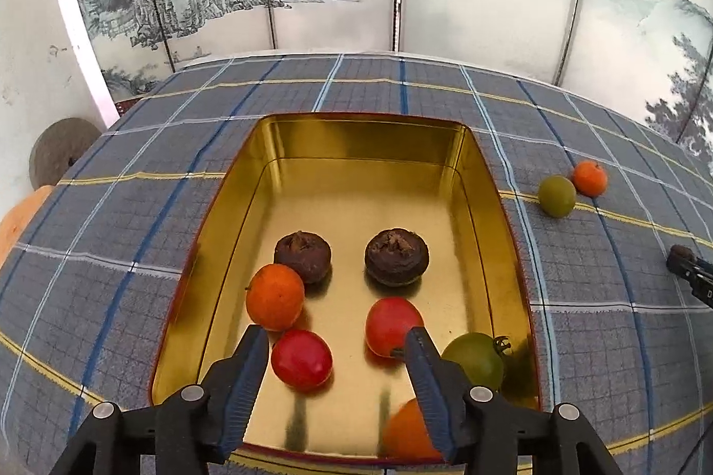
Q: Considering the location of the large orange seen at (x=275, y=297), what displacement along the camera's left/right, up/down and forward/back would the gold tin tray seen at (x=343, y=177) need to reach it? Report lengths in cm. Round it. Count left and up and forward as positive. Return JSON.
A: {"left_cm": 4, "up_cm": -9, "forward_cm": -10}
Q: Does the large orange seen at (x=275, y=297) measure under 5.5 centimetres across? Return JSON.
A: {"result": true}
